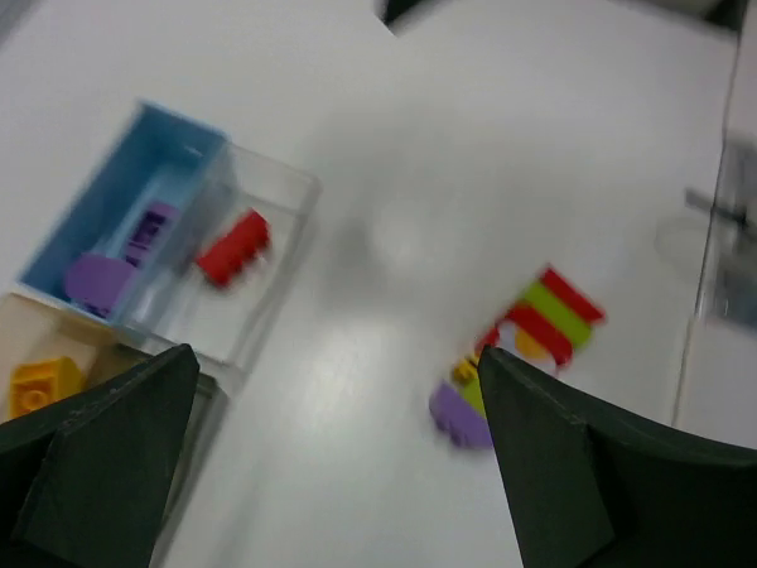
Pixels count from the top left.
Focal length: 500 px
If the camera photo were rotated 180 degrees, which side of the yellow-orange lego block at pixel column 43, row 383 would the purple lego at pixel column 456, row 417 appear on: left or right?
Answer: left
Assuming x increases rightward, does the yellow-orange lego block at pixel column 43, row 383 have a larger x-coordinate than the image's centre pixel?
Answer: no
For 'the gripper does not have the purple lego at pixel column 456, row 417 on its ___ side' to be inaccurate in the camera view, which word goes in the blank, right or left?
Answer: right
